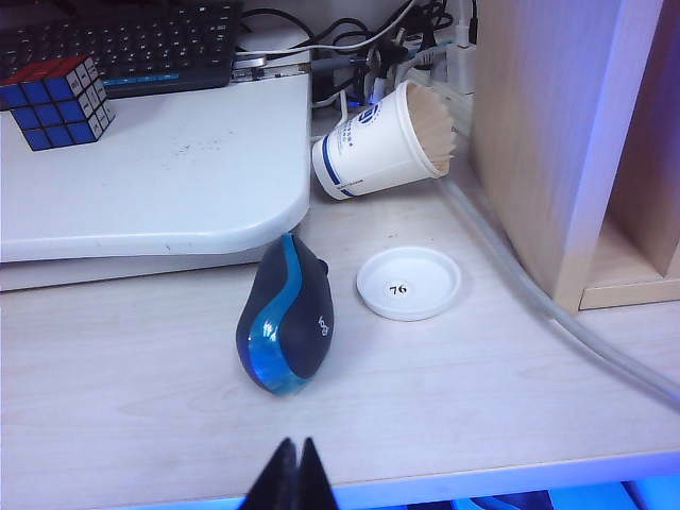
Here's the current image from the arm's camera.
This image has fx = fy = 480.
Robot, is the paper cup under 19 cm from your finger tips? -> No
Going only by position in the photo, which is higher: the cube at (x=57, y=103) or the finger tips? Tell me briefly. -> The cube at (x=57, y=103) is higher in the photo.
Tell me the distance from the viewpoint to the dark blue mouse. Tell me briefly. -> Its depth is about 23.5 cm.
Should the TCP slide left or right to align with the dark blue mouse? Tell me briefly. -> Easy: left.
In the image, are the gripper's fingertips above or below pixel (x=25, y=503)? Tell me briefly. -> In the image, the gripper's fingertips are above pixel (x=25, y=503).
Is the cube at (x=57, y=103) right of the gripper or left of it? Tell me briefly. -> Looks like left.
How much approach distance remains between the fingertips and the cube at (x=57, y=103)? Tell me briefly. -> Roughly 33.6 cm.
